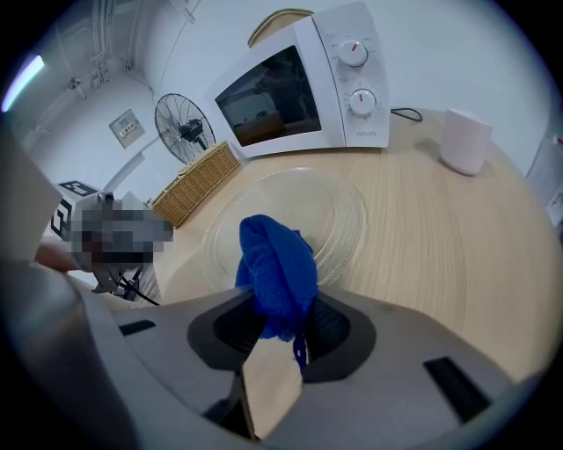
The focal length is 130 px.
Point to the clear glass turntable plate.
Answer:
(289, 204)

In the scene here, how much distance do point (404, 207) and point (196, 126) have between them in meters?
1.515

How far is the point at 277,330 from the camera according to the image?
0.261ft

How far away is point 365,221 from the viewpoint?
0.140 metres

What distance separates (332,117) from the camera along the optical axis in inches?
7.76

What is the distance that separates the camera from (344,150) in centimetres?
25.7

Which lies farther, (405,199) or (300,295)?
(405,199)

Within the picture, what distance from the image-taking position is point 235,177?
37.9 centimetres

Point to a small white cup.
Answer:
[464,141]

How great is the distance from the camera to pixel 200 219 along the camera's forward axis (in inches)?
11.80

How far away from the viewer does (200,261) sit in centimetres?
19.9

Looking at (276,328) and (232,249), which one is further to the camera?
(232,249)

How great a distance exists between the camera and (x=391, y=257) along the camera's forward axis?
10.6 centimetres

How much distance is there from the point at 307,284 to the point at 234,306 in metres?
0.047

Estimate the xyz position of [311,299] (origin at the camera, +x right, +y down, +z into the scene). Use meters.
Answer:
(0.018, 0.050, 0.077)

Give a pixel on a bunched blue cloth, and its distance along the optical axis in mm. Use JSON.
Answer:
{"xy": [276, 263], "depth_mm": 92}

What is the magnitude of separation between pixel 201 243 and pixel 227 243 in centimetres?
7.7

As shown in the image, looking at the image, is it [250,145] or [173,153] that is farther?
[173,153]

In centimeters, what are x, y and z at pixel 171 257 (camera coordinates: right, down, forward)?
(-25.3, 8.3, 24.5)

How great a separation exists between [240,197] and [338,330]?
27.6 centimetres
